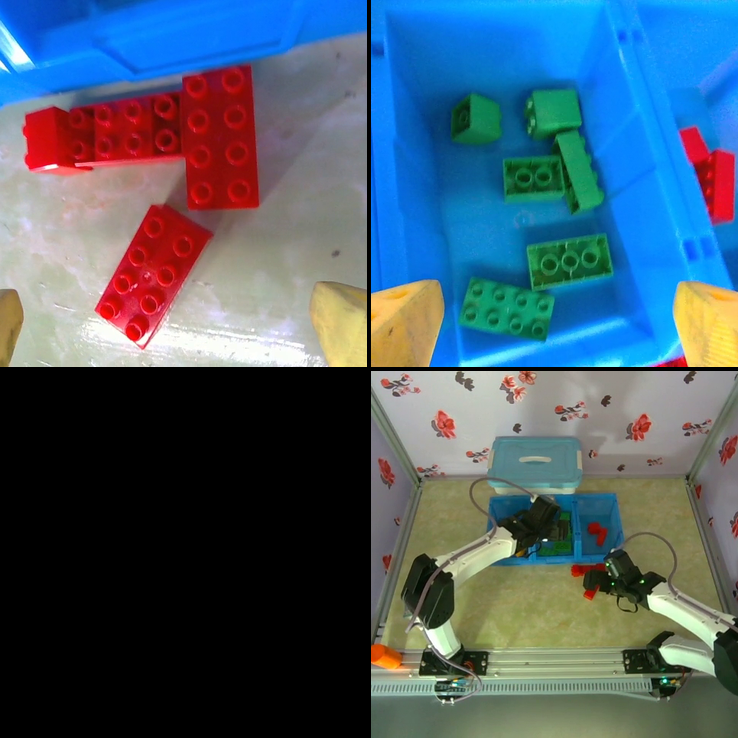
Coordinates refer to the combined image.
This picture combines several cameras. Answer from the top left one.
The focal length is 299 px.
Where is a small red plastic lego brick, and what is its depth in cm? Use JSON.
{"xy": [153, 276], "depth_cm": 14.0}
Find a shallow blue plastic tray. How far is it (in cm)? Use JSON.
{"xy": [180, 31], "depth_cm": 11.0}
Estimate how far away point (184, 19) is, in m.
0.105
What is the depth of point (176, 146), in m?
0.140
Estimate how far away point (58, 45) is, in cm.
12.0
